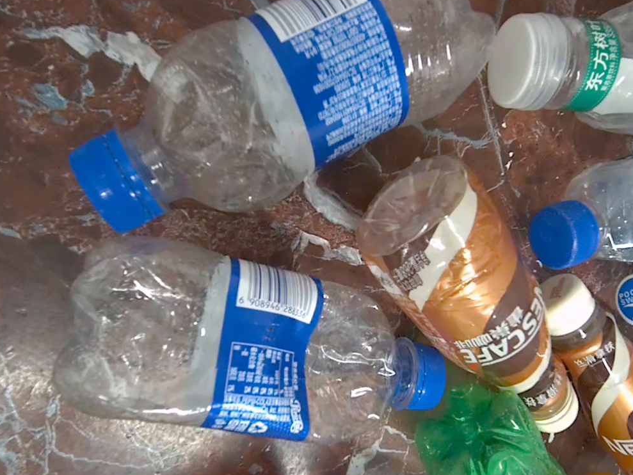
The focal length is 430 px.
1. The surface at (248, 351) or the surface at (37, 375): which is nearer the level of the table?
surface at (37, 375)
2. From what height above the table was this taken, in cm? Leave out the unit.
20.0
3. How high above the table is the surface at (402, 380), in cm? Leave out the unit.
2.7
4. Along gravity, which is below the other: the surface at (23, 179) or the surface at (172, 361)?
surface at (23, 179)
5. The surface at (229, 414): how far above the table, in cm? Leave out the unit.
5.2
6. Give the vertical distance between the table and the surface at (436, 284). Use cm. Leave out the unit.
5.5
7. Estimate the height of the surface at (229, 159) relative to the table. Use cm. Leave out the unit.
5.0
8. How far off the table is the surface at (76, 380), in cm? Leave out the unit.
5.3
